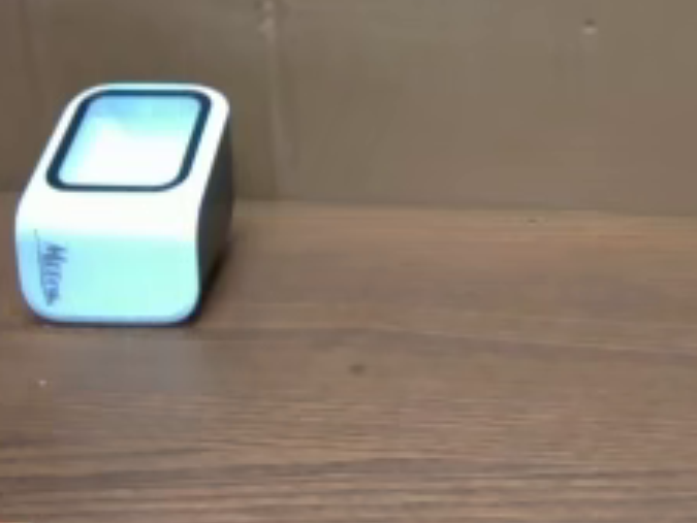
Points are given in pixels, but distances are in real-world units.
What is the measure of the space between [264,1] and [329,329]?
0.217 meters

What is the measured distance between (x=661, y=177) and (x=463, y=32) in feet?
0.499

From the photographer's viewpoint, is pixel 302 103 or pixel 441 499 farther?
pixel 302 103

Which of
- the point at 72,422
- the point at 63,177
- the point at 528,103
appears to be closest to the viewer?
the point at 72,422

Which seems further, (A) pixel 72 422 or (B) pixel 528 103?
(B) pixel 528 103

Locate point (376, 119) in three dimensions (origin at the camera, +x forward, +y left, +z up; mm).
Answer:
(626, -19, 88)

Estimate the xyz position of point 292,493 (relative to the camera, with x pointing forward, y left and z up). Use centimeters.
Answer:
(39.6, 2.0, -9.0)

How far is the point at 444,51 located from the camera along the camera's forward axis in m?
0.599

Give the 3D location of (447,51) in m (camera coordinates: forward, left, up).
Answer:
(0.598, -0.061, 0.126)

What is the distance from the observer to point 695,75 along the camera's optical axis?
0.574m

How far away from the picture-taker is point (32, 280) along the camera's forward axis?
51.9 cm

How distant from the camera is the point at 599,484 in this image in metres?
0.386

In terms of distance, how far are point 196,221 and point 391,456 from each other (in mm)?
162

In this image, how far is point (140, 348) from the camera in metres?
0.503

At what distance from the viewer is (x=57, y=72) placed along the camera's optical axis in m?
0.655

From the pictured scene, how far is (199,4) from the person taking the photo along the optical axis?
0.617 m

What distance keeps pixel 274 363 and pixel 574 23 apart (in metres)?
0.268

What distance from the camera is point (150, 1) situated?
62.2 cm

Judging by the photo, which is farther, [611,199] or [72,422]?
[611,199]

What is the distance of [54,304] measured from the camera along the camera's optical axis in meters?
0.523

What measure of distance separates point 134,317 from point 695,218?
13.26 inches

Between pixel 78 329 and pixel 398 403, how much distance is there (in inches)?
6.85

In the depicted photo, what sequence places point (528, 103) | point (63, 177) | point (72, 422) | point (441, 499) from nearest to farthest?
point (441, 499)
point (72, 422)
point (63, 177)
point (528, 103)
